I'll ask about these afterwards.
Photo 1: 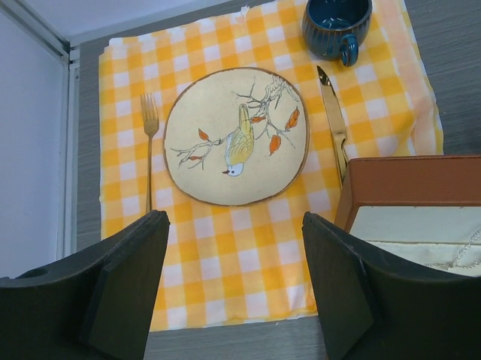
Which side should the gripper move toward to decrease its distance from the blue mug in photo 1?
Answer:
right
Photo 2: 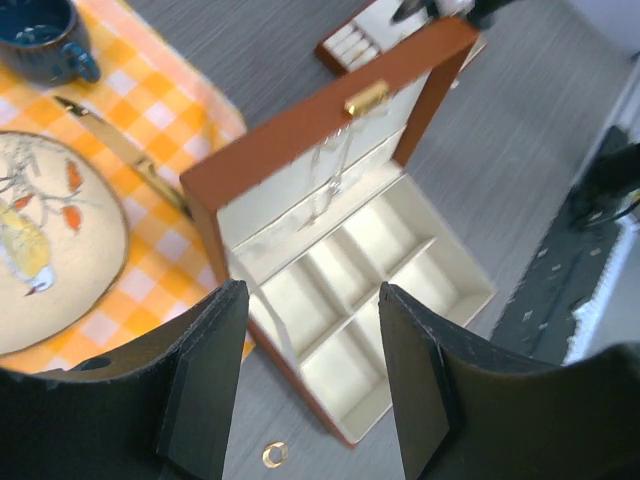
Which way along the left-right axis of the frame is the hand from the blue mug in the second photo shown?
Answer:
right
